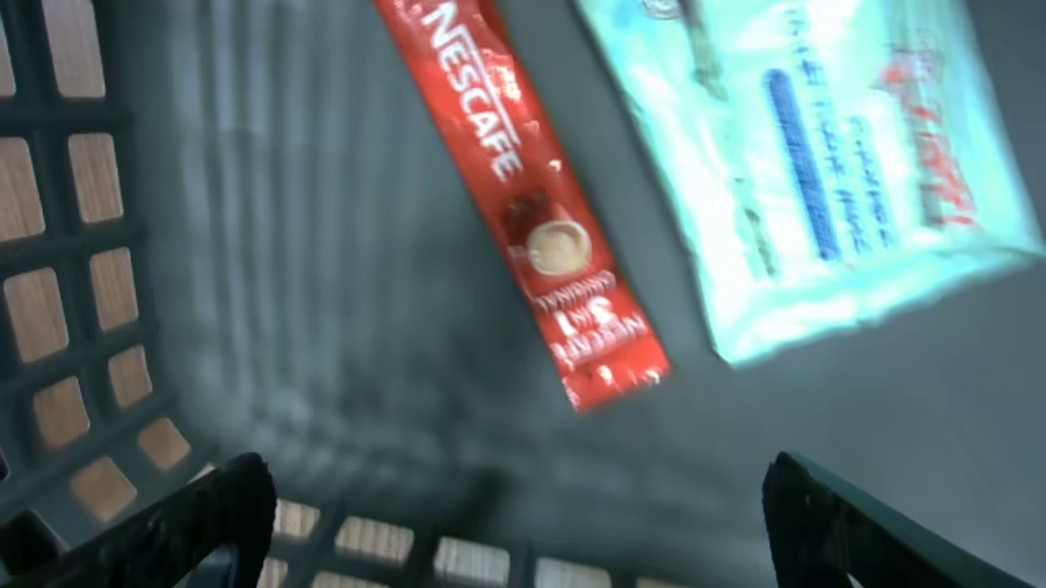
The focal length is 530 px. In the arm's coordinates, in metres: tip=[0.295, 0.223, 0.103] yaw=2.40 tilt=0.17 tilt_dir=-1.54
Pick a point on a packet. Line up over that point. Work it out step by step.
Packet: at (448, 33)
Where the gripper would land: (551, 315)
Gap right in the picture ≈ -0.031 m
Gap up in the picture ≈ 0.084 m
Picture right, in the arm's axes = (cos(yaw), sin(yaw)) = (cos(2.40), sin(2.40)) = (-0.737, 0.675)
Picture up, in the arm's axes = (-sin(yaw), cos(yaw)) = (-0.675, -0.737)
Move = gap right × picture right + gap up × picture up = -0.031 × (-0.737, 0.675) + 0.084 × (-0.675, -0.737) = (-0.034, -0.083) m
Target = tip + move = (0.295, 0.223) + (-0.034, -0.083) = (0.261, 0.140) m
Distance to move = √((-0.034)² + (-0.083)²) = 0.090 m
Lined up to begin with (within 0.02 m)? 0.090 ≥ 0.02, so no
